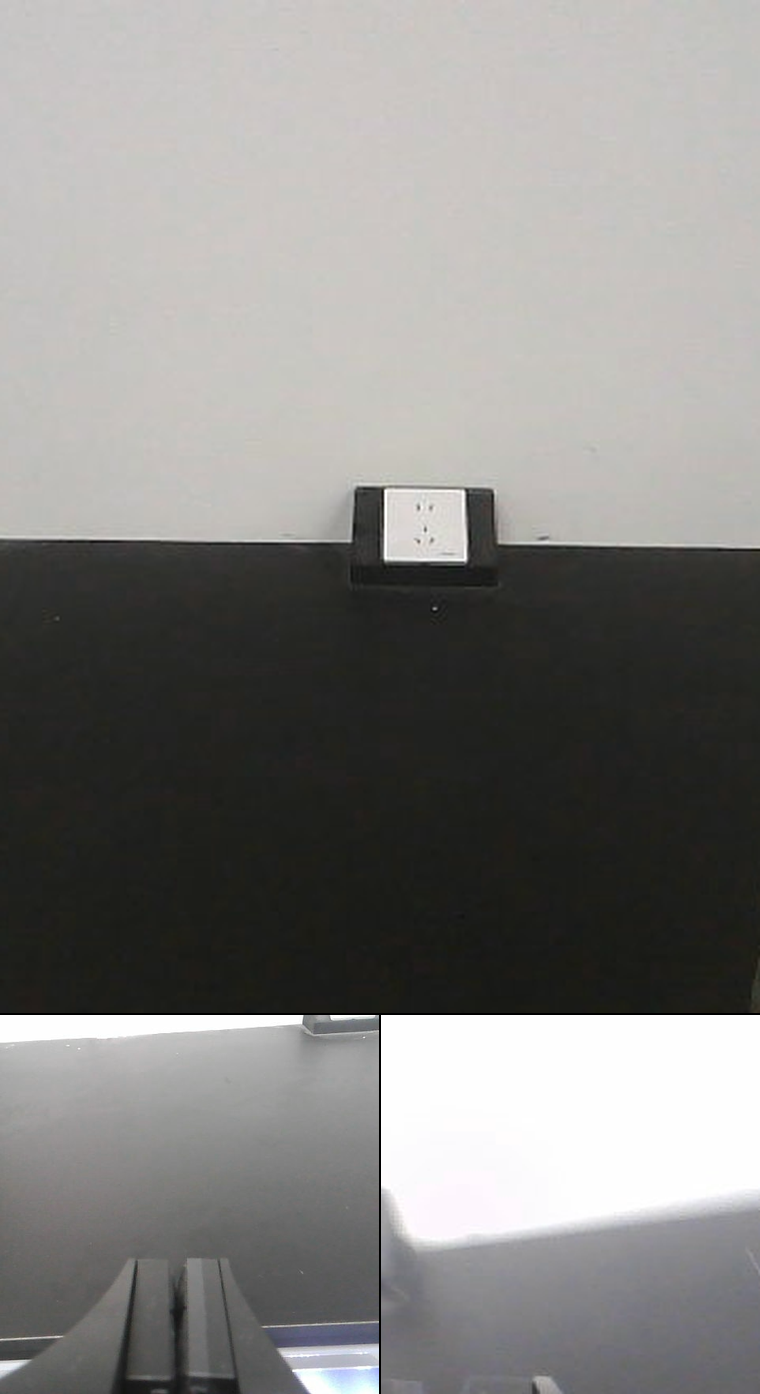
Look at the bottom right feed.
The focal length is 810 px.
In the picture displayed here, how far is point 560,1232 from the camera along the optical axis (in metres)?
0.735

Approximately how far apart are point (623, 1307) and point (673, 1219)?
15.0 centimetres

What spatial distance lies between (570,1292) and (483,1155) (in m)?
0.156

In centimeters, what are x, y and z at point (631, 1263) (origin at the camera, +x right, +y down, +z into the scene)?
(4.8, 4.8, 66.4)

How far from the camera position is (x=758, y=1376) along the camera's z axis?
513 millimetres

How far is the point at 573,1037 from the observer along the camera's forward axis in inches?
26.50

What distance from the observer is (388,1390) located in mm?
108

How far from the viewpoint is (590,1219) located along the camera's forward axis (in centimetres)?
74.1

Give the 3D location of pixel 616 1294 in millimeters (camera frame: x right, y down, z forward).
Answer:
(34, 69, 622)

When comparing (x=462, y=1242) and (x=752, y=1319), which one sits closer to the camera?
(x=752, y=1319)

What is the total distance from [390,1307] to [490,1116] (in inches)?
7.33

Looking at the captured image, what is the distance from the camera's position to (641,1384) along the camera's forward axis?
1.691 ft

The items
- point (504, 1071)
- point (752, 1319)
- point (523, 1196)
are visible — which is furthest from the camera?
point (523, 1196)

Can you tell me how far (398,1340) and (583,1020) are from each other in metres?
0.297

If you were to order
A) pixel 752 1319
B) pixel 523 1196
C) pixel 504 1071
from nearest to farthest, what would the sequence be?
pixel 752 1319 → pixel 504 1071 → pixel 523 1196

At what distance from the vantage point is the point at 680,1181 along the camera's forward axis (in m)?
0.733

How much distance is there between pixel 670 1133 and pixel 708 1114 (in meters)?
0.034

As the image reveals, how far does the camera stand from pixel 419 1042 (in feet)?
2.180

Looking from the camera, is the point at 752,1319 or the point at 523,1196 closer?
the point at 752,1319

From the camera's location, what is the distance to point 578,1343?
0.564m

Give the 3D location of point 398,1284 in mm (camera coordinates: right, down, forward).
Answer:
(-145, 69, 672)

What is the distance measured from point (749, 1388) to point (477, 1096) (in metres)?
0.329
